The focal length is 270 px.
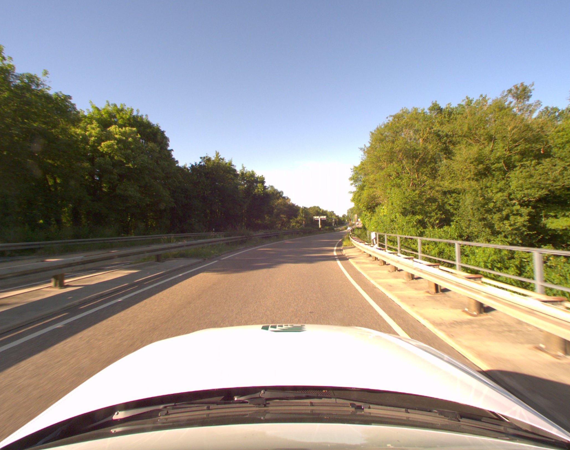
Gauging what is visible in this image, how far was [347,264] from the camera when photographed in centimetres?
1078

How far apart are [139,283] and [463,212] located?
13967mm

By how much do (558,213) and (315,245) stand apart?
13.4 m

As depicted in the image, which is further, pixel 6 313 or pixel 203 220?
pixel 203 220

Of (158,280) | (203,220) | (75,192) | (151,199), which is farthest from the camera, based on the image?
(203,220)

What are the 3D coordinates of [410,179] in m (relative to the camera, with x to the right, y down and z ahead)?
(7.85, -2.82, 16.95)

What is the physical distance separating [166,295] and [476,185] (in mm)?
16794

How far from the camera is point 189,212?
31.8m

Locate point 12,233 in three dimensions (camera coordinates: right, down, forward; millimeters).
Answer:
(-13397, 431, 12845)

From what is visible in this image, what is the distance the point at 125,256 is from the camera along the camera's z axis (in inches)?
297

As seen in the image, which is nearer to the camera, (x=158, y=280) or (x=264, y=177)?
(x=158, y=280)

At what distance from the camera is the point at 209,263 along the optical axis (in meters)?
10.3

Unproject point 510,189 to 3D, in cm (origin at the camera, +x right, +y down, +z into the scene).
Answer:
(1194, -189, 1449)

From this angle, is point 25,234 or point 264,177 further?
point 264,177

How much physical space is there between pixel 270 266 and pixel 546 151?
17.1m

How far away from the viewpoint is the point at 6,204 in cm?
1404

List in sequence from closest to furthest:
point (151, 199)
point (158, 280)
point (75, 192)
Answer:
point (158, 280)
point (75, 192)
point (151, 199)

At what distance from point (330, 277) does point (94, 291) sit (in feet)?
19.1

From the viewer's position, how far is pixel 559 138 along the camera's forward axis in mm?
12876

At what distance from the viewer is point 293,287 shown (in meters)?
6.67

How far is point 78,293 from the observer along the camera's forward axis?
5343mm

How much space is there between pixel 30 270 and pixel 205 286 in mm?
3280

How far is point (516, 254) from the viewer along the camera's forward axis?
1257cm
